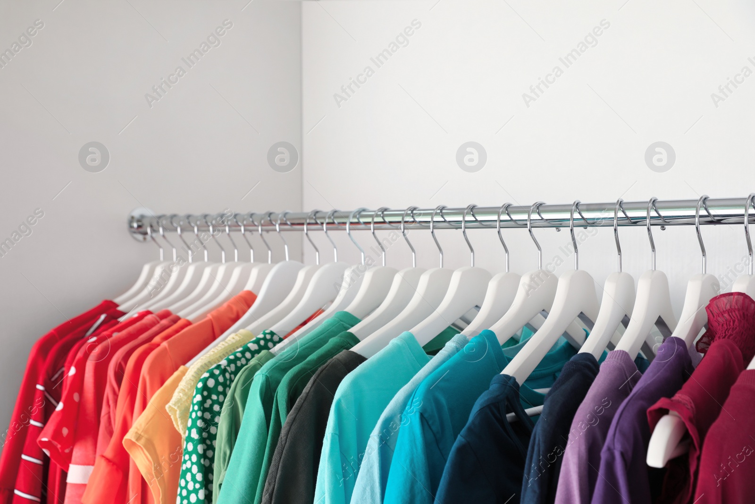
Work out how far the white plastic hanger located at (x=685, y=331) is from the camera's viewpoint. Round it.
91 centimeters
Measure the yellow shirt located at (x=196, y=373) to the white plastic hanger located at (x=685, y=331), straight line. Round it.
57 centimeters
